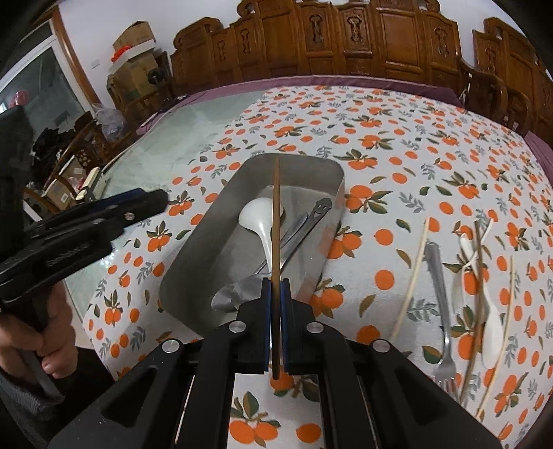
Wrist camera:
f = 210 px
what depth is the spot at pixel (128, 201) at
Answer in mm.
Approximately 122 millimetres.
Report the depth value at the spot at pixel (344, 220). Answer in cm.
Approximately 23.3 centimetres.
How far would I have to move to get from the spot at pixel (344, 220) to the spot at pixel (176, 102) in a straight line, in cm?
Approximately 175.2 centimetres.
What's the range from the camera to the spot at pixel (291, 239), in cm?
Approximately 23.2 centimetres.
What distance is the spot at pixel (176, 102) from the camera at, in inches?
Approximately 53.0 inches.
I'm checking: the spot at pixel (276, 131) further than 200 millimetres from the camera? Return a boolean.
True
